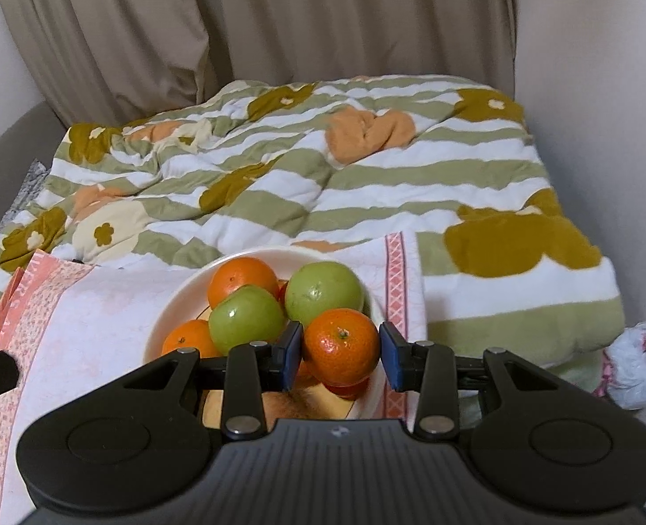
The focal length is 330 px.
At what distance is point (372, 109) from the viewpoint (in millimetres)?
875

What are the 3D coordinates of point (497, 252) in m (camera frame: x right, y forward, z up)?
(0.225, 0.385, 0.011)

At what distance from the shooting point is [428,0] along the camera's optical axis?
2.848 ft

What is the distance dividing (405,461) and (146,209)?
0.850 m

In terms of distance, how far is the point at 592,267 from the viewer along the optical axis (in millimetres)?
315

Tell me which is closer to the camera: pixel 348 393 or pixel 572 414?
pixel 572 414

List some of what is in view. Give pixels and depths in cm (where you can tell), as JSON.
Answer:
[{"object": "cream bowl", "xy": [171, 315], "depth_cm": 27.4}, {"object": "white plastic bag", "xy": [635, 364]}, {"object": "green-striped quilt", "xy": [378, 191], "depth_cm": 65.3}]

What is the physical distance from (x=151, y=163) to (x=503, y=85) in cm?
124.7

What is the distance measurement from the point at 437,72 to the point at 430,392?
1359mm

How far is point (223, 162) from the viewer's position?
0.847m

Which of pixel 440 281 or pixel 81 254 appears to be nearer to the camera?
pixel 440 281

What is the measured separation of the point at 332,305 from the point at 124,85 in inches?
58.71

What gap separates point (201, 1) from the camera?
899 mm

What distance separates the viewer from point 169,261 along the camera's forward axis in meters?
0.638

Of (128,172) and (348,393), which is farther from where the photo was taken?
(128,172)

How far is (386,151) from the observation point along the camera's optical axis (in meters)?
0.725

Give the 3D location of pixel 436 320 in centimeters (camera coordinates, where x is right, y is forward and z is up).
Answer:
(13.8, 38.5, -7.2)

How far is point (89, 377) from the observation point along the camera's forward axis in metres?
0.279
